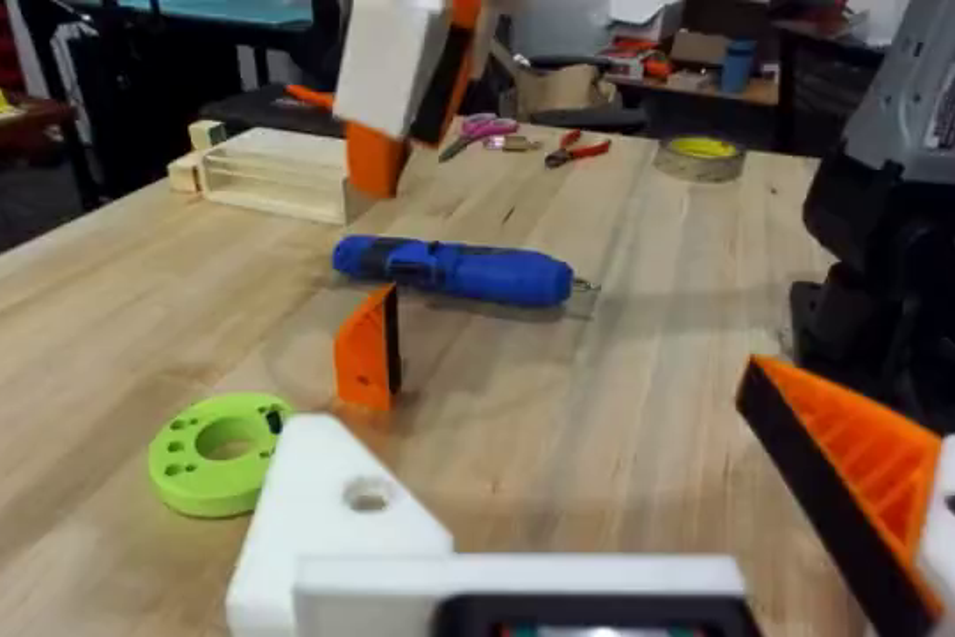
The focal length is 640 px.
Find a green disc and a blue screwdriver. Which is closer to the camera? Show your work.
Green disc: at (214, 445), depth ≈ 38.8 cm
Blue screwdriver: at (501, 275), depth ≈ 51.4 cm
Comparison: 38.8 < 51.4
Closer to the camera: green disc
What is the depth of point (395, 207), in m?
0.71
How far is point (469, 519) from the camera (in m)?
0.35
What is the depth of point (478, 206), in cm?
71.7
